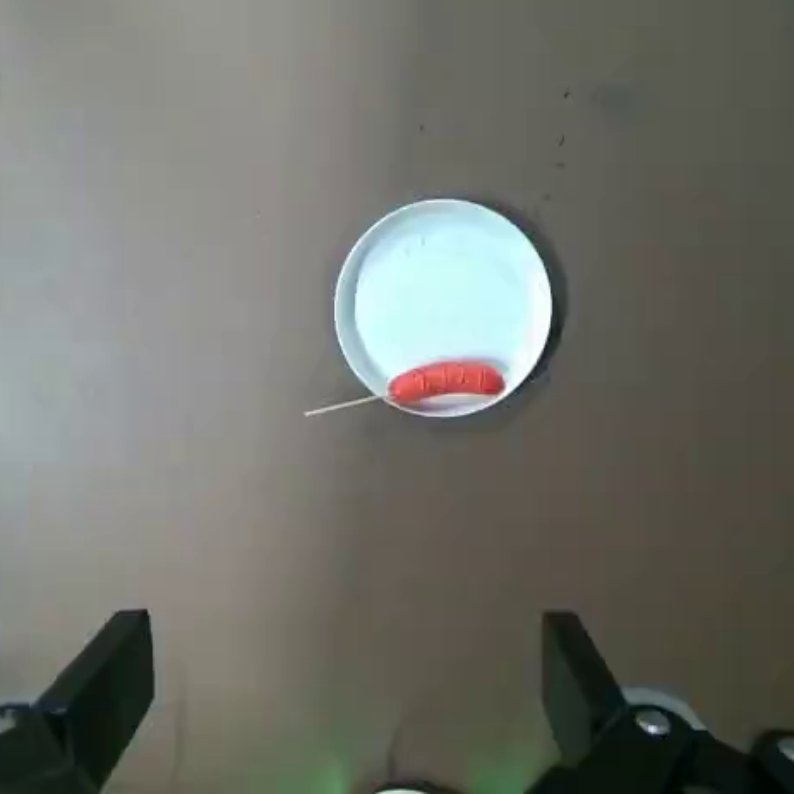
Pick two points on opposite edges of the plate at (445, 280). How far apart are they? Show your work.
Real size ~ 18.5 cm
Edge pixels: (443, 199), (443, 415)
Size in the image = 415 - 199 = 216 px
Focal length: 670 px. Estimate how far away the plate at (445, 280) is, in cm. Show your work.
Depth = focal length * real size / size in the image = 670 * 18.5 / 216 = 57.4 cm
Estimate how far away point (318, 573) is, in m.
0.628
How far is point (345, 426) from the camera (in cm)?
60.2
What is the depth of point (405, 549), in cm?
62.0
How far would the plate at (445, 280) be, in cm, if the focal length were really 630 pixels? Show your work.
Depth = focal length * real size / size in the image = 630 * 18.5 / 216 = 54.0 cm
